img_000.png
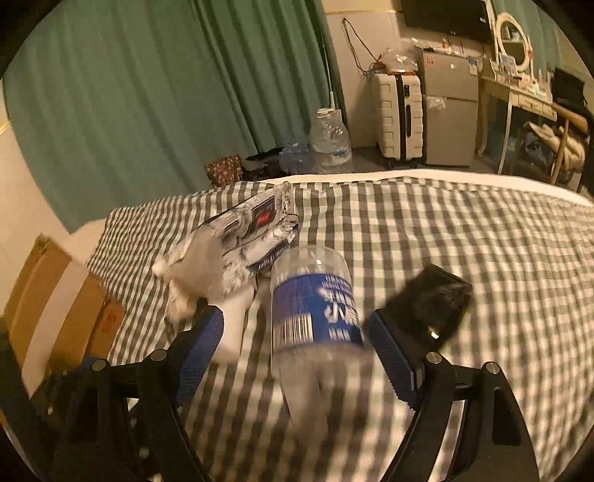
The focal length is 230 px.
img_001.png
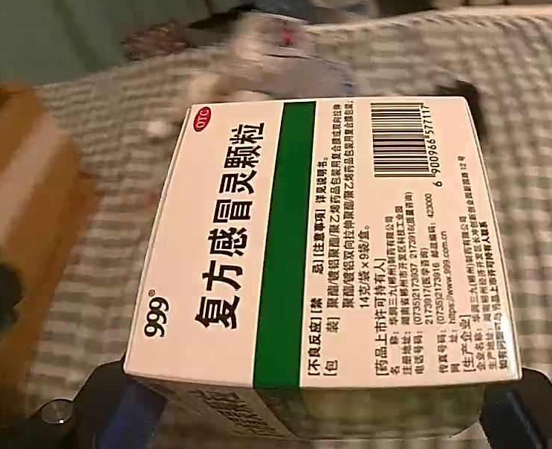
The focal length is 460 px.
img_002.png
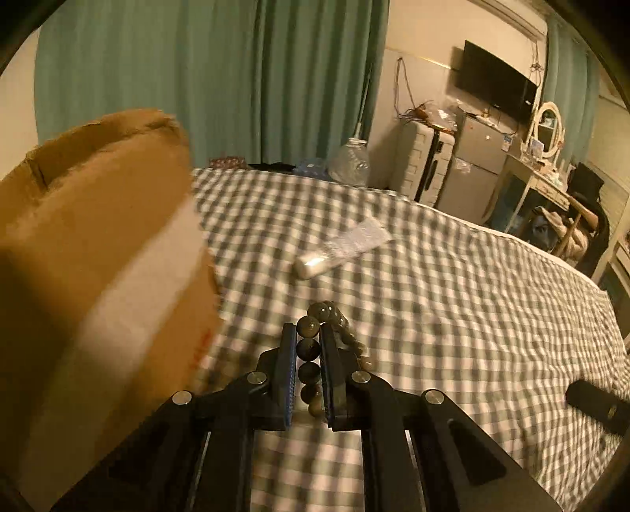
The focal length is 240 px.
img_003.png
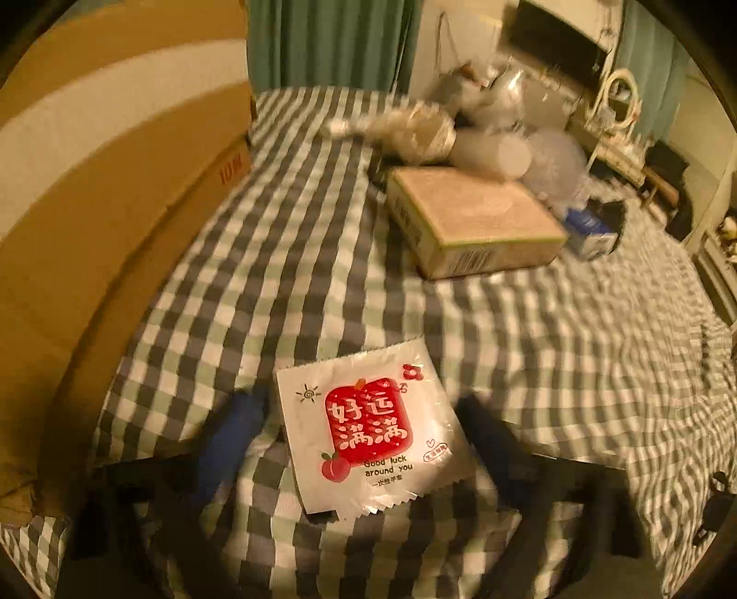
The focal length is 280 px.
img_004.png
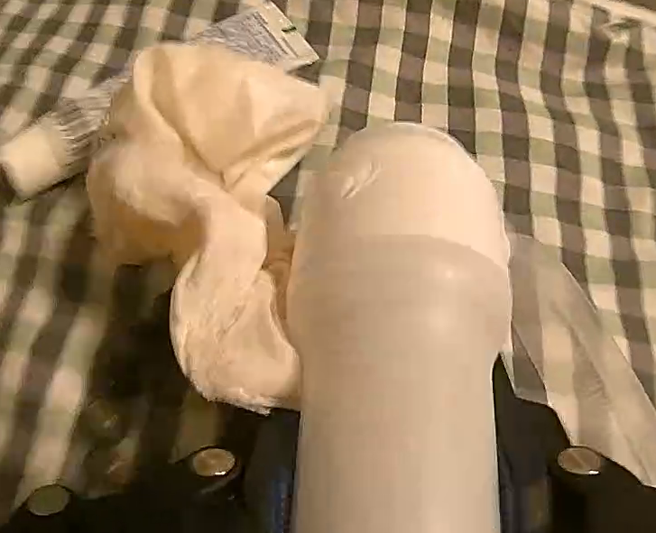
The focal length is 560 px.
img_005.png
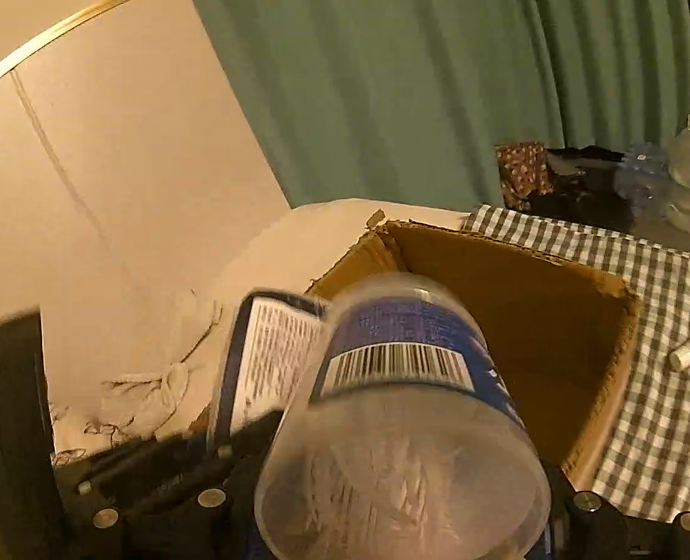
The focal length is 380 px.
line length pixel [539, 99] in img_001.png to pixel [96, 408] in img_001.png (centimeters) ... 40.3
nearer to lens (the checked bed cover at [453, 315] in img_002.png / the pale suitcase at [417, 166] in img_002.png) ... checked bed cover
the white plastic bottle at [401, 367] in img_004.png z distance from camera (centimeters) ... 8.8
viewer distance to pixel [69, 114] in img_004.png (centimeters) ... 16.2
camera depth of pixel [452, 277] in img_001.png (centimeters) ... 8.1
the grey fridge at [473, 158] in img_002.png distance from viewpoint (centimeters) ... 112.5
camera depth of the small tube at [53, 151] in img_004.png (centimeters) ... 16.1
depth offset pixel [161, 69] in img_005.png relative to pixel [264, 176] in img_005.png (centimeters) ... -19.5
